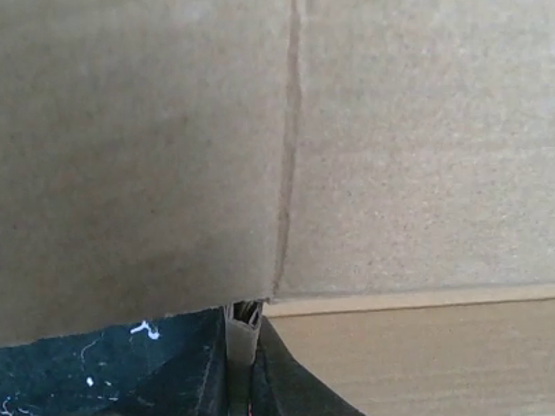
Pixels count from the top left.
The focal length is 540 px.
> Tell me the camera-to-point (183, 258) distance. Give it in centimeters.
13.8
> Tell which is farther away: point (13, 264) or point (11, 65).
point (13, 264)
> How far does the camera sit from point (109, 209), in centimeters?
12.8
